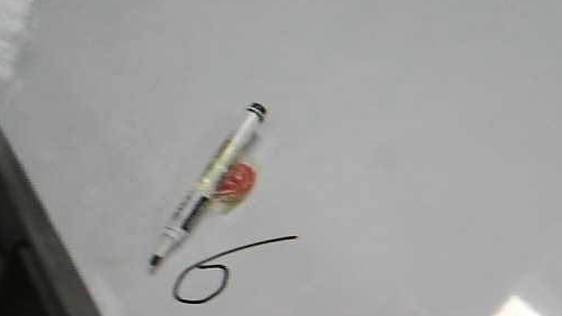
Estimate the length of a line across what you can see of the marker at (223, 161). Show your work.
True size: about 14.7 cm
Edge pixels: (152, 265), (263, 105)
Size in the image = sqrt((263 - 152)^2 + (265 - 105)^2) = 195 px
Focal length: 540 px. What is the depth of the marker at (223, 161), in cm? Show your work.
Depth = focal length * true size / size in the image = 540 * 14.7 / 195 = 40.7 cm
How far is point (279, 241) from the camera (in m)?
0.367
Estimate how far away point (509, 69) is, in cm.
38.0
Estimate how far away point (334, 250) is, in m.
0.356
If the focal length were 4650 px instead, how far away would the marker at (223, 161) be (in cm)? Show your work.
Depth = focal length * true size / size in the image = 4650 * 14.7 / 195 = 350.5 cm
